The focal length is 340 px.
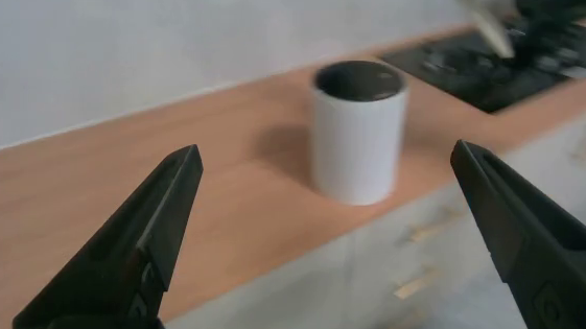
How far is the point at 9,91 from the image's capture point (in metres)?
0.73

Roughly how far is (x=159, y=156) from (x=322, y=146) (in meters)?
0.35

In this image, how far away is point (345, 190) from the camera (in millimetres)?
570

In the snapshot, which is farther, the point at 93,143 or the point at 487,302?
the point at 487,302

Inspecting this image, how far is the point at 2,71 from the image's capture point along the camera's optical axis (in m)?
0.71

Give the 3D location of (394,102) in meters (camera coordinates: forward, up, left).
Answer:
(0.473, 0.087, -0.142)

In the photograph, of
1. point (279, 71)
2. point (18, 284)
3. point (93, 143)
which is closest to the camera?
point (18, 284)

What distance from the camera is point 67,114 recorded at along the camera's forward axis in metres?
0.81

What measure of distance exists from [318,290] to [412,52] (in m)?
0.82

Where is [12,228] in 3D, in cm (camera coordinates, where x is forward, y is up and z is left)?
(58.5, -10.9, 48.2)

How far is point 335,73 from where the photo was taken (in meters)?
0.54

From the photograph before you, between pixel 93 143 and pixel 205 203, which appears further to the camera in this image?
pixel 93 143

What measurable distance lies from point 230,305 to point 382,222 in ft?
0.99

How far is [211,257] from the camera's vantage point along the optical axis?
511 mm

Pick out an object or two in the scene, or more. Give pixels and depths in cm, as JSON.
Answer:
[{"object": "holder", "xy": [356, 133], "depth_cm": 49.3}]

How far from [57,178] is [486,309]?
4.201ft

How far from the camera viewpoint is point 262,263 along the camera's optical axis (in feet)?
1.64

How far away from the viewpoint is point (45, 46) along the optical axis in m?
0.72
